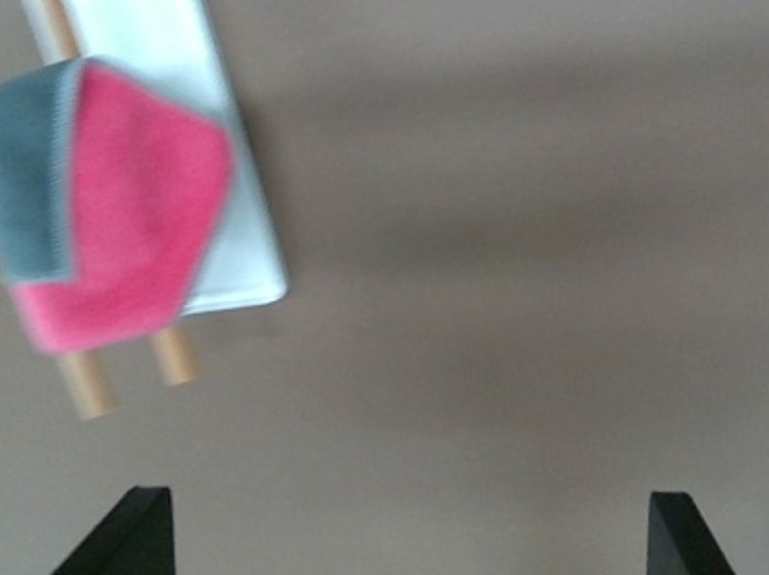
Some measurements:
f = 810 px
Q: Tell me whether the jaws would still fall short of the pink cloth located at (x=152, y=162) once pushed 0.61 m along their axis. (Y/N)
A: N
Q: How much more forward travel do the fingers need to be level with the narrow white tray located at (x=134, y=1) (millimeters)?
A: 346 mm
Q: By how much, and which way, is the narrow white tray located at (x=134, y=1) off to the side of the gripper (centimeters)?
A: Left 19.5 cm
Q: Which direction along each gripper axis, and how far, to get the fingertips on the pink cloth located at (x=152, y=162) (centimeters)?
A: Left 16.1 cm, up 5.9 cm, forward 28.1 cm
